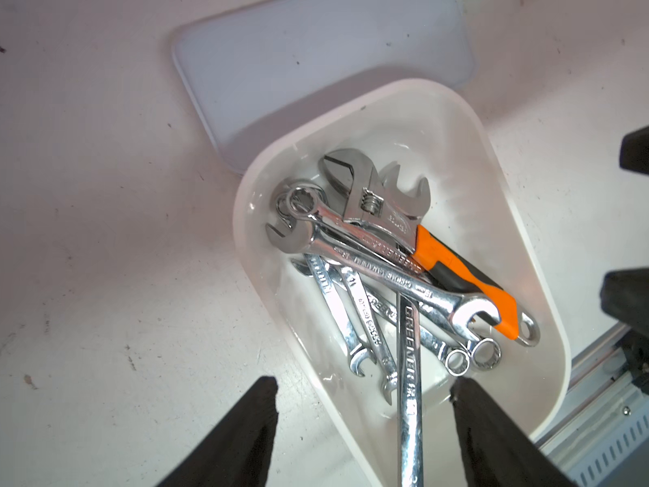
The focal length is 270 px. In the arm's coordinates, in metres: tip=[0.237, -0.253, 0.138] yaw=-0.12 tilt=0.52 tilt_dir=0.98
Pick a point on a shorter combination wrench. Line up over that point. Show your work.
Shorter combination wrench: pixel (395, 277)
Where the gripper would land: (325, 305)
Gap right in the image ≈ 0.045 m
Gap up in the image ≈ 0.025 m
Image right, in the arm's axes = (cos(yaw), sin(yaw)) = (cos(-0.12), sin(-0.12)) = (0.993, -0.120)
Image up, in the arm's axes = (-sin(yaw), cos(yaw)) = (0.120, 0.993)
Move = gap right × image right + gap up × image up = 0.045 × (0.993, -0.120) + 0.025 × (0.120, 0.993) = (0.048, 0.019) m
Target = tip + move = (0.237, -0.253) + (0.048, 0.019) = (0.285, -0.234) m
Length of the move = √(0.048² + 0.019²) = 0.052 m
Lined up to begin with (within 0.02 m)? 0.052 ≥ 0.02, so no
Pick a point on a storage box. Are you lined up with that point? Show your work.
Storage box: pixel (522, 235)
Where the gripper would land: (325, 305)
Gap right in the image ≈ 0.130 m
Gap up in the image ≈ 0.051 m
Image right, in the arm's axes = (cos(yaw), sin(yaw)) = (cos(-0.12), sin(-0.12)) = (0.993, -0.120)
Image up, in the arm's axes = (-sin(yaw), cos(yaw)) = (0.120, 0.993)
Move = gap right × image right + gap up × image up = 0.130 × (0.993, -0.120) + 0.051 × (0.120, 0.993) = (0.135, 0.035) m
Target = tip + move = (0.237, -0.253) + (0.135, 0.035) = (0.372, -0.218) m
Length of the move = √(0.135² + 0.035²) = 0.139 m
Lined up (within 0.02 m)? 0.139 ≥ 0.02, so no
